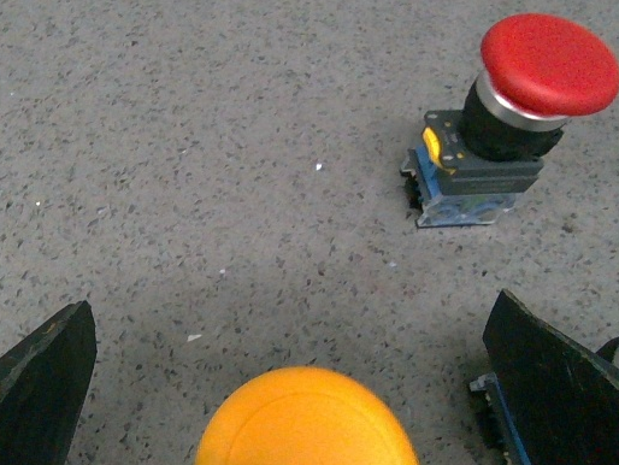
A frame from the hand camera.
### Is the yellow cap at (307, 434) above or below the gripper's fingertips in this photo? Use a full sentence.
In the photo, the yellow cap at (307, 434) is below the gripper's fingertips.

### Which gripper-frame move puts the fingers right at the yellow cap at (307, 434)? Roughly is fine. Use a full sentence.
To touch the yellow cap at (307, 434), the robot must shift its gripper 0 centimeters to the right, 0 centimeters down and 3 centimeters back.

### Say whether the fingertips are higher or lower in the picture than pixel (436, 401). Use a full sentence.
The fingertips are higher in the picture.

